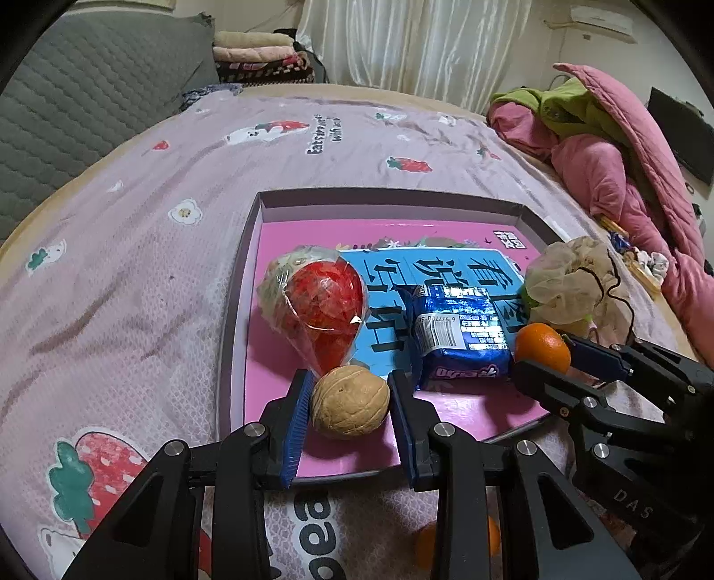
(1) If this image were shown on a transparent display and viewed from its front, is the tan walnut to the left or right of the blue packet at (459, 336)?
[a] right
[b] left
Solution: b
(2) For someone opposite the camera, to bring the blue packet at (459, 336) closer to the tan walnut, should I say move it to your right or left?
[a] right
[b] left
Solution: a
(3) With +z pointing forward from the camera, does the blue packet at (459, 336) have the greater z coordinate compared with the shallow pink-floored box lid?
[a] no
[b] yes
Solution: a
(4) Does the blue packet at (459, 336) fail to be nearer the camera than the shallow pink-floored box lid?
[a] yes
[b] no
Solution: b
